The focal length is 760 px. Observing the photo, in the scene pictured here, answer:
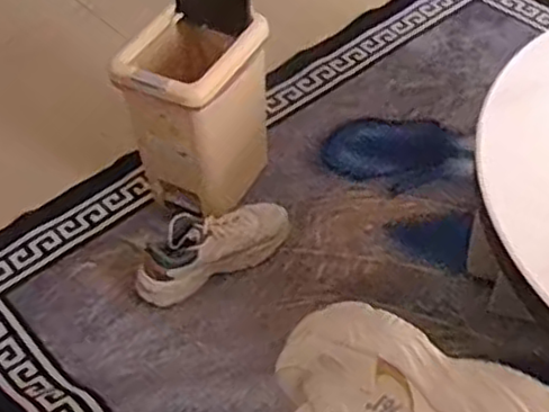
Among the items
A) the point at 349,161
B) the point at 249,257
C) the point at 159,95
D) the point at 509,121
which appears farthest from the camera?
the point at 349,161

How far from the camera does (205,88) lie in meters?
1.19

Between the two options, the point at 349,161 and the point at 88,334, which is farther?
the point at 349,161

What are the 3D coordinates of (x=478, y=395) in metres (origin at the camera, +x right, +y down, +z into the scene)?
(0.133, 0.124, 0.495)

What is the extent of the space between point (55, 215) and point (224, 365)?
0.45 meters

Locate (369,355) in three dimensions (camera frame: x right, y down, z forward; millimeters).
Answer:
(71, 111, 566)

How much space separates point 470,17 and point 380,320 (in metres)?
1.45

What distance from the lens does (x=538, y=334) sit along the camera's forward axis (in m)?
1.26

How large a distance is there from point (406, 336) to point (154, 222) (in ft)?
3.08

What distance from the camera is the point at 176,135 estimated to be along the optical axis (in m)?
1.35

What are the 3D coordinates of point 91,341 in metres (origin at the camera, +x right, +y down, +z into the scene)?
(-0.307, 0.227, 1.281)

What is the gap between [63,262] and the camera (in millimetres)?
1386

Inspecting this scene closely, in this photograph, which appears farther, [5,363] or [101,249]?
[101,249]

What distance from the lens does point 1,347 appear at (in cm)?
127.7

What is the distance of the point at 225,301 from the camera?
132.5 cm

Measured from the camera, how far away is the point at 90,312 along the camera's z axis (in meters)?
1.32

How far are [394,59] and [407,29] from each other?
0.421 ft

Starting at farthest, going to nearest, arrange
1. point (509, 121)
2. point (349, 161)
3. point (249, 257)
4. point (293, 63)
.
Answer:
point (293, 63) → point (349, 161) → point (249, 257) → point (509, 121)

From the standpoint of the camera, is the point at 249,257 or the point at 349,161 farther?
the point at 349,161

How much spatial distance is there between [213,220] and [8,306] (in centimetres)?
38.0

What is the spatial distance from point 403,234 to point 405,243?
0.02m

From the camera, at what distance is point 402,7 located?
1.94 m

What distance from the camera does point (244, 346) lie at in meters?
1.28
